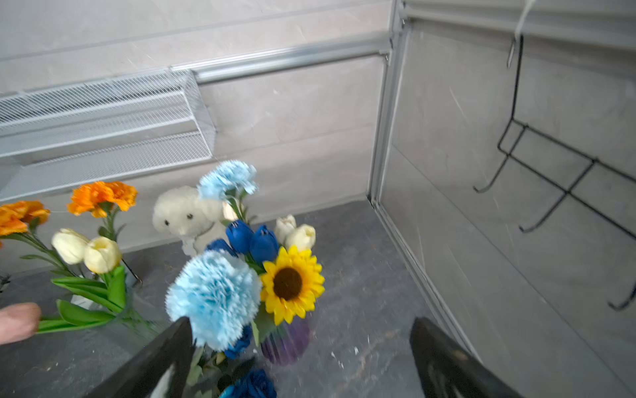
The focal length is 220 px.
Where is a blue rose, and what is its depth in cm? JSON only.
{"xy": [239, 232], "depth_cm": 26.9}
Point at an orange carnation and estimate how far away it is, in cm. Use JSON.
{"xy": [116, 192], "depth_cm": 32.0}
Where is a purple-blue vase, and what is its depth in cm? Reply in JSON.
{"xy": [283, 347], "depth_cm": 38.7}
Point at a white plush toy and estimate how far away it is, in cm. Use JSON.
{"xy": [186, 216], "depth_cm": 49.0}
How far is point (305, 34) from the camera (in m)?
0.46
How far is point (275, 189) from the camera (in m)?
0.69
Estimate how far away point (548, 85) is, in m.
0.26
